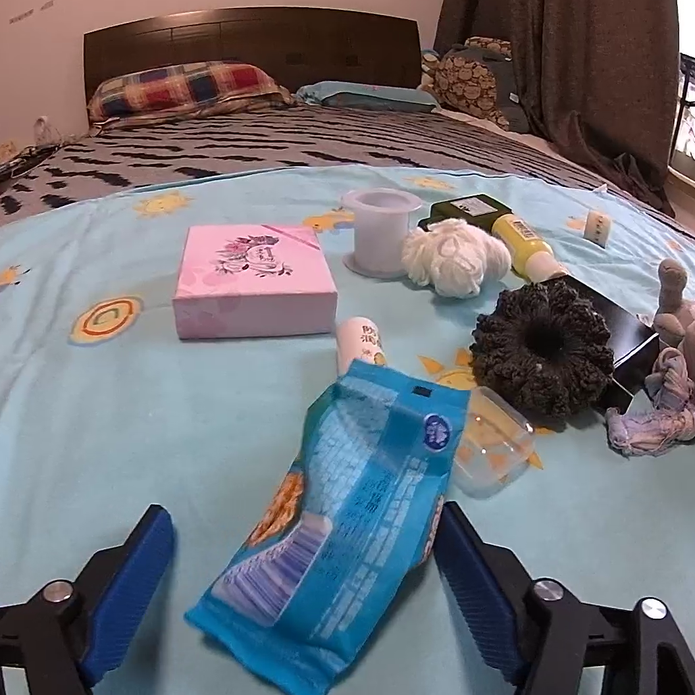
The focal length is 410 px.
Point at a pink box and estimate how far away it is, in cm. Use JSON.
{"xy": [255, 283], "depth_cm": 17.8}
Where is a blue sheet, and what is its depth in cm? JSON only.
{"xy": [8, 441], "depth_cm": 13.9}
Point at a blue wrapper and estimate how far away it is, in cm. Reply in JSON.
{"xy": [351, 526], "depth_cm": 9.4}
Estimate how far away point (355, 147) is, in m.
0.554
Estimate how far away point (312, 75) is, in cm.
130.7
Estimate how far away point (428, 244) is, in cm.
20.3
